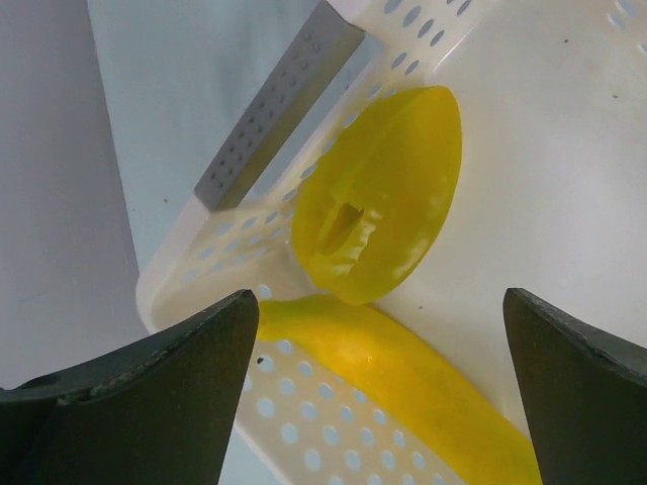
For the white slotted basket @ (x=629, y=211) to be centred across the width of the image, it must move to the left.
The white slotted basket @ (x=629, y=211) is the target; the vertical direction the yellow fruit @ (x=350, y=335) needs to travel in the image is up.
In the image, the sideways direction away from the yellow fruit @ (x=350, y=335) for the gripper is right.
